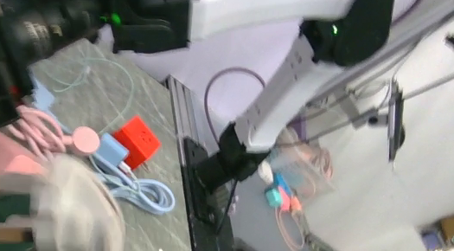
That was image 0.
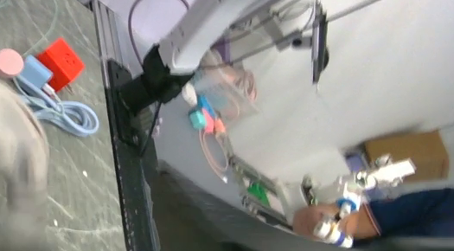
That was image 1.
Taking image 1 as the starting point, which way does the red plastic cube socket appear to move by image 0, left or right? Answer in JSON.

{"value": "right"}

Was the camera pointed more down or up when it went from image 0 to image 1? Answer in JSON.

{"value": "down"}

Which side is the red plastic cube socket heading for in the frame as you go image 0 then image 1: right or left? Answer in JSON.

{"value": "left"}

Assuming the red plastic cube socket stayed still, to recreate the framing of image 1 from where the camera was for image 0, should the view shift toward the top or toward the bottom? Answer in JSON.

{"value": "toward the bottom"}

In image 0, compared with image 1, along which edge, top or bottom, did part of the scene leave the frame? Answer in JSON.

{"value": "bottom"}

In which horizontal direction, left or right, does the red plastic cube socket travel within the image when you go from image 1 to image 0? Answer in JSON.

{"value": "right"}

